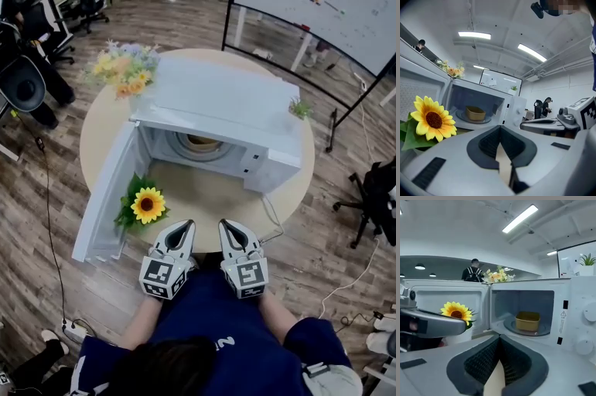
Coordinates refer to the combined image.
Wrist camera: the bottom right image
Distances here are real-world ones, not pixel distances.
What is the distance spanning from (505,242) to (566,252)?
3.23 metres

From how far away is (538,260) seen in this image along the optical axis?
191.04 inches

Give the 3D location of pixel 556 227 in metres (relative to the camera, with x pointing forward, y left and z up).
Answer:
(2.223, -2.275, 2.731)

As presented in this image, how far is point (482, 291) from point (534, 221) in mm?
3513

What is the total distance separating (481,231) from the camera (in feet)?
9.42

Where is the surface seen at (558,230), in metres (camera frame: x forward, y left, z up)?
(2.361, -2.479, 2.730)

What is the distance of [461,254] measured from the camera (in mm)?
2827

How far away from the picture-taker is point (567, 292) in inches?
6.87

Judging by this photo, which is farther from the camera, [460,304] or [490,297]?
[490,297]

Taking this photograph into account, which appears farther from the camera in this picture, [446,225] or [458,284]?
[446,225]

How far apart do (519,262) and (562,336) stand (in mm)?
4664

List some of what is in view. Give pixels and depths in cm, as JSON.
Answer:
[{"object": "yellow food container", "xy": [528, 321], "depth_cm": 32.8}]

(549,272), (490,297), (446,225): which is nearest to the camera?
(490,297)

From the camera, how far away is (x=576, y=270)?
96.2 centimetres

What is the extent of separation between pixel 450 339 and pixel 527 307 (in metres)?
0.47

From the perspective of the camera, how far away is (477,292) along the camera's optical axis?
37.9 centimetres

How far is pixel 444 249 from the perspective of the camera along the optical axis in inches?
97.54

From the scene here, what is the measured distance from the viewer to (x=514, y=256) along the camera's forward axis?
4.03 meters
